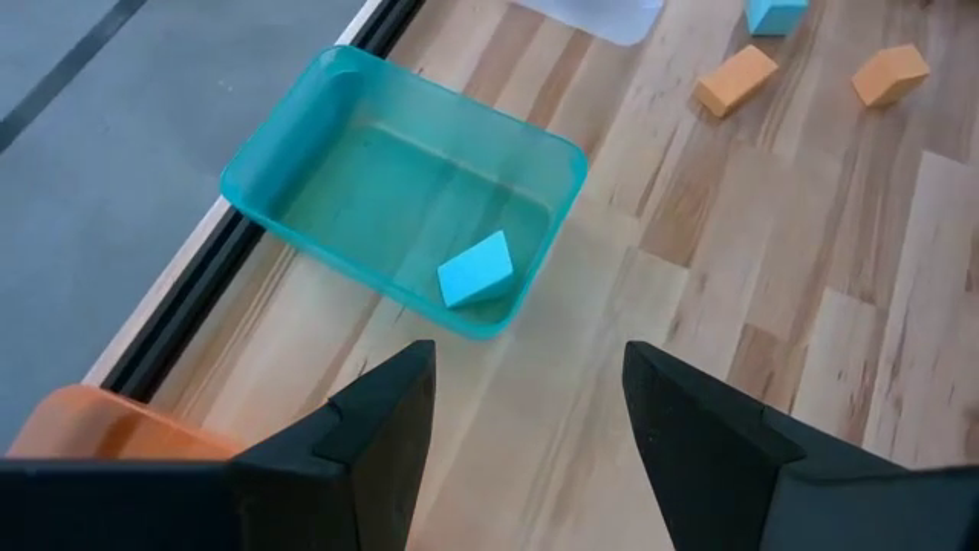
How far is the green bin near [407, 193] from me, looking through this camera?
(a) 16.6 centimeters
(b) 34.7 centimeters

(b) 34.7 centimeters

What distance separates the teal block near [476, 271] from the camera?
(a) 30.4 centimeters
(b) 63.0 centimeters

(a) 30.4 centimeters

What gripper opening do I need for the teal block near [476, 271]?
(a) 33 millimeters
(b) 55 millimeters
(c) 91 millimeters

(a) 33 millimeters

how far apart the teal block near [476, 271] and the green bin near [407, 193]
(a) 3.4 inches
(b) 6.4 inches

(a) 3.4 inches

